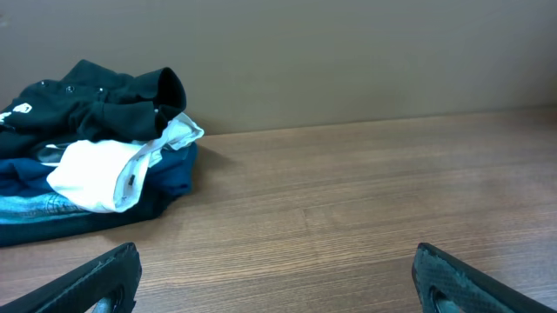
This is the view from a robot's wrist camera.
- Where in the image can you see the white garment?
- (96, 169)
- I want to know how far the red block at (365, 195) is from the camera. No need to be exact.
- red block not found
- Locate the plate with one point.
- plate not visible
